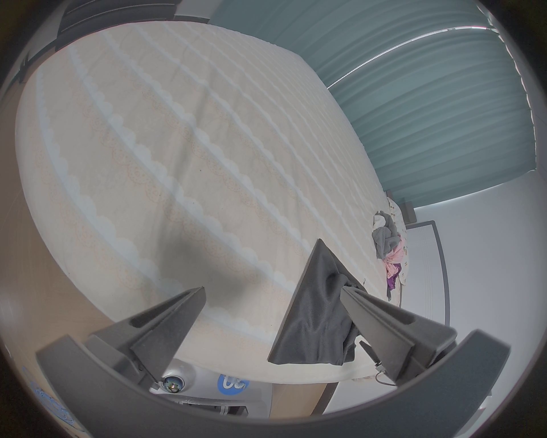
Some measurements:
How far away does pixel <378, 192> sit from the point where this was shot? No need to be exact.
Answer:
0.94 meters, roughly.
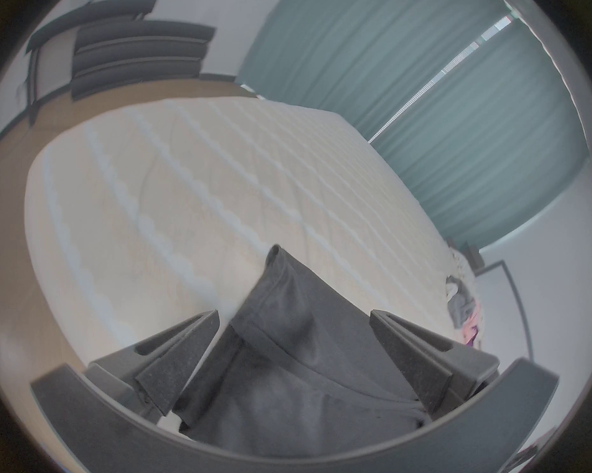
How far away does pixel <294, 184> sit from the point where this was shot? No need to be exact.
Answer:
0.28 meters, roughly.
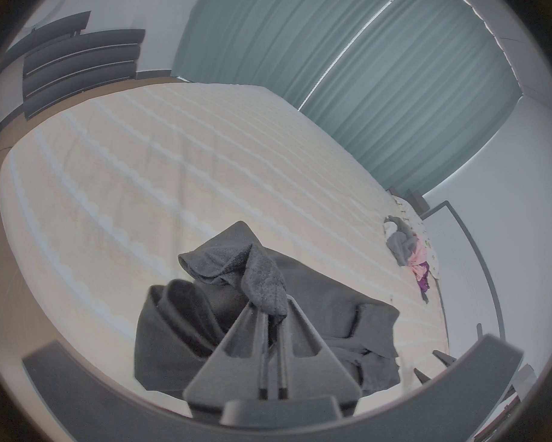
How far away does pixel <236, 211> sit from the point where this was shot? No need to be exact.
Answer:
0.24 meters, roughly.
